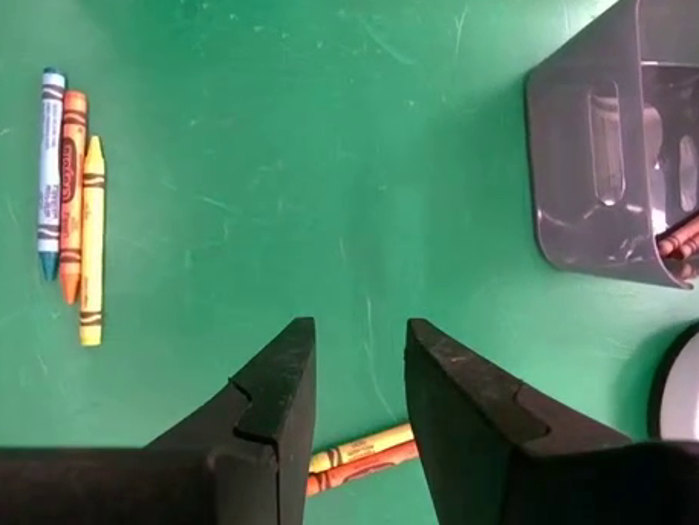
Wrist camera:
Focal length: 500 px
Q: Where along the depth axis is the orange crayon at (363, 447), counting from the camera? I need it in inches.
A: 9.8
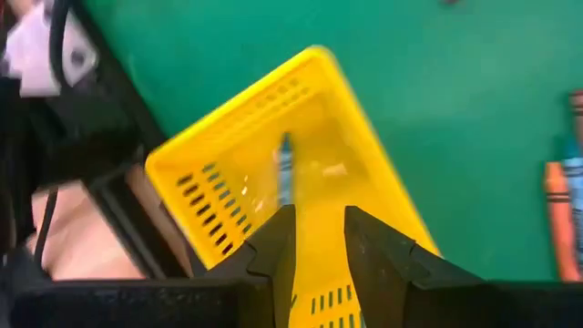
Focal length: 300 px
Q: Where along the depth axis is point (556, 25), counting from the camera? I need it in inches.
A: 6.2
